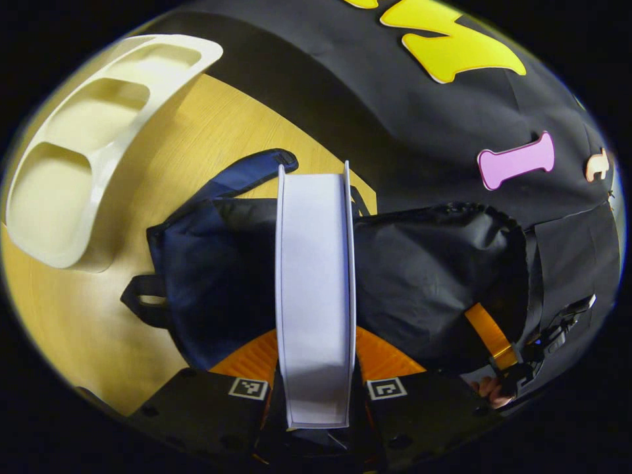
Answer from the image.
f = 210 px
- What is the Euclidean distance between pixel <374, 135> and the book seen at <313, 276>?
a. 36.5 in
b. 17.8 in
c. 25.5 in
d. 12.4 in
- b. 17.8 in
- What is the Euclidean distance between the dark blue schoolbag seen at <212, 263> and pixel <365, 351>?
a. 5.3 in
b. 7.6 in
- b. 7.6 in
- What is the Euclidean distance between pixel <355, 101> and pixel <237, 241>?
a. 30.8 in
b. 14.7 in
- b. 14.7 in
- What is the Euclidean distance between pixel <325, 367> and pixel <221, 276>?
a. 7.0 in
b. 9.8 in
- a. 7.0 in
